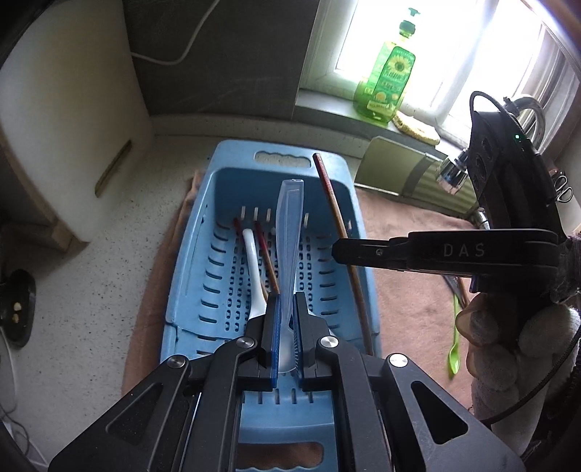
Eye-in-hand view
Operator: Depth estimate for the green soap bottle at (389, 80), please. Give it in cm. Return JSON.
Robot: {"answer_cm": 31.0}
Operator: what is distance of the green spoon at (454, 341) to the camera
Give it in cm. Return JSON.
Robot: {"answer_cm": 22.4}
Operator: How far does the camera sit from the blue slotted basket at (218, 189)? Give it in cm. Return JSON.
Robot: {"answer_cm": 26.1}
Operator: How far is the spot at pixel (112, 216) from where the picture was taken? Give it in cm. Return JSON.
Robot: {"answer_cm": 26.7}
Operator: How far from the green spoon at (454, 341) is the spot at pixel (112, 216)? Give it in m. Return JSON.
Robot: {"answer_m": 0.538}
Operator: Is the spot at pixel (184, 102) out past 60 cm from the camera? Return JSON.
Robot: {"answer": false}
